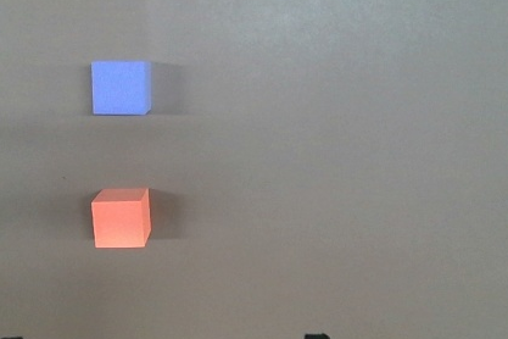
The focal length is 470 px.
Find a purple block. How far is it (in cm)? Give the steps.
Position in the image: (122, 85)
Opposite edges: (91, 88), (150, 88)
Span in the image = 150 − 91 = 59 px
Physical span ≈ 6.7 cm
Distance from the camera = focal length × physical span ÷ span in the image = 470 × 6.7 ÷ 59 = 53.4 cm
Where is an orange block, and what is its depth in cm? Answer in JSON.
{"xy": [122, 217], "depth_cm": 57.8}
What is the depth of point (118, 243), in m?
0.59
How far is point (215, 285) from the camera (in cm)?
65.8
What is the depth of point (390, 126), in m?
0.59
